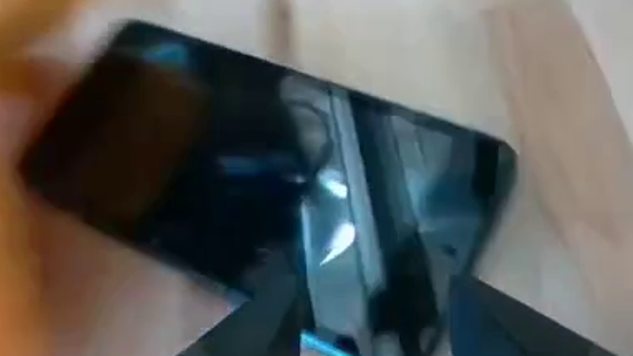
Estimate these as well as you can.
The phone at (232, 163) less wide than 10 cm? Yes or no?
Yes.
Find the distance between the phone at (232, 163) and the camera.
Approx. 16.7 cm.
